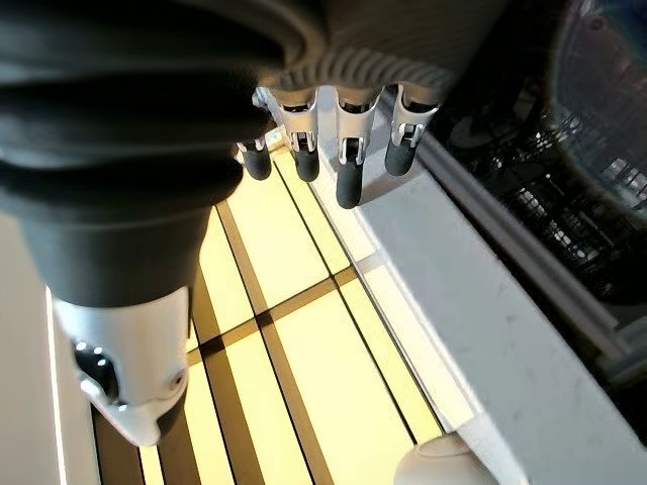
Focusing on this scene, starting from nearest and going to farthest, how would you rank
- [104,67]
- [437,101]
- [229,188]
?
[104,67] → [229,188] → [437,101]

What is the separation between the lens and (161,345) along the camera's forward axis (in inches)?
2.77

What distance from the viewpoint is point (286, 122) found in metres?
0.136

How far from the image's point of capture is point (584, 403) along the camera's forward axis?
10.9cm

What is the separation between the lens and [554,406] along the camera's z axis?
0.362 feet

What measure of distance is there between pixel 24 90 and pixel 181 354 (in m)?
0.057

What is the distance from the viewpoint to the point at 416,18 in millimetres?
61

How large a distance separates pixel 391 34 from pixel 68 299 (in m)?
0.081

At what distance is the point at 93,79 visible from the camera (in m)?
0.045

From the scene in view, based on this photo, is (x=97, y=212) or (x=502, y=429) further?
(x=502, y=429)

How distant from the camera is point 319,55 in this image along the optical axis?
6.4 centimetres

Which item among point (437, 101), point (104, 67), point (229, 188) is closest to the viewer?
point (104, 67)

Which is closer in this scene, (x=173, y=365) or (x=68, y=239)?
(x=68, y=239)

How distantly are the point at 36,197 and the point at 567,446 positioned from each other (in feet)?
0.515

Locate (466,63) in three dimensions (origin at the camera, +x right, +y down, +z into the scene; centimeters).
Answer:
(3.8, -4.7, 7.8)

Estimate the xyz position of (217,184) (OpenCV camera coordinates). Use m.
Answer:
(-0.017, -0.014, 0.061)

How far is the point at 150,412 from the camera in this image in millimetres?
76

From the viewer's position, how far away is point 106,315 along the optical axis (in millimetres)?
63

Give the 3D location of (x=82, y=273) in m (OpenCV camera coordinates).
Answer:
(-0.040, 0.003, 0.057)

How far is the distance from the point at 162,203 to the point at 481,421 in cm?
12.8

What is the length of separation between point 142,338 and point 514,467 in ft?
0.412

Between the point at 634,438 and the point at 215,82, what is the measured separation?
16.1 centimetres
